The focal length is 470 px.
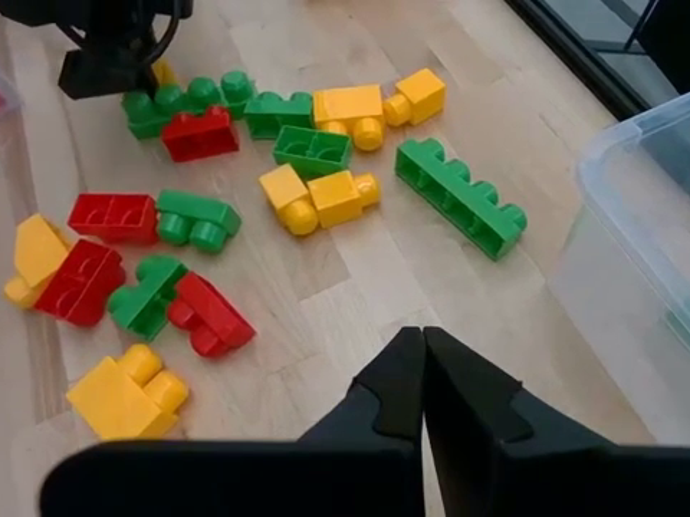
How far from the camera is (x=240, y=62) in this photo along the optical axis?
1.697 feet

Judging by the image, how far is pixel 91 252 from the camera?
1.256ft

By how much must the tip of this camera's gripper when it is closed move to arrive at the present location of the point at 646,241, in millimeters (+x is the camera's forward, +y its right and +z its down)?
(112, 132, -27)

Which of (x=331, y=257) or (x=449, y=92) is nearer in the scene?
(x=331, y=257)

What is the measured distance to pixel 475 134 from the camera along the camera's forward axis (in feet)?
1.445

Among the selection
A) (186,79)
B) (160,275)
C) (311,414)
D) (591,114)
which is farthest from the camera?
(186,79)

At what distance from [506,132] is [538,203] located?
83 millimetres

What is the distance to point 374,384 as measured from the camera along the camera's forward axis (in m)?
0.073

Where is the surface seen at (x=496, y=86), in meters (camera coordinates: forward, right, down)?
(0.464, 0.156, -0.176)

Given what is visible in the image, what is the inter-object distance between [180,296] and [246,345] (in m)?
0.063

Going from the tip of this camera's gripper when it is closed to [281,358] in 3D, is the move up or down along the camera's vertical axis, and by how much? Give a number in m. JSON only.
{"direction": "down", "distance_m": 0.058}

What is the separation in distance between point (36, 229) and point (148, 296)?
0.412ft

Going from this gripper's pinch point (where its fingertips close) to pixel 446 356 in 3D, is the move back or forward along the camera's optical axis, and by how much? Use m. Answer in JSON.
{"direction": "back", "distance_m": 0.023}

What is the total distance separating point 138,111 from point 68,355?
0.229m

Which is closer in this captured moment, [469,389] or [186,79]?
[469,389]

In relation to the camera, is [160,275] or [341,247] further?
[341,247]

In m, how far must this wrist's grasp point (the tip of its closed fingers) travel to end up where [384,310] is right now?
0.263

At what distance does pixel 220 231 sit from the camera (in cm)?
39.6

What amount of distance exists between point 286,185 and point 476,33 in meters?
0.289

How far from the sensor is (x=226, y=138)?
0.447 meters

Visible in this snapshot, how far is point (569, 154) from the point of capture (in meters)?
0.419

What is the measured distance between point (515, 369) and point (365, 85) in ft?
0.945

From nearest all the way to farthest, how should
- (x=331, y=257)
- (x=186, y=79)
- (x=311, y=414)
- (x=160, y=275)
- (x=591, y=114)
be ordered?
(x=311, y=414) → (x=160, y=275) → (x=331, y=257) → (x=591, y=114) → (x=186, y=79)

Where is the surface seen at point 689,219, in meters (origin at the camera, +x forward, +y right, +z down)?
(0.373, 0.294, -0.034)

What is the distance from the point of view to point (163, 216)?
0.400 meters

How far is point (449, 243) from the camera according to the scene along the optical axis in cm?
39.1

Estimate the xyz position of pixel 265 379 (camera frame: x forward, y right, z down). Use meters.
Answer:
(0.356, -0.060, 0.092)
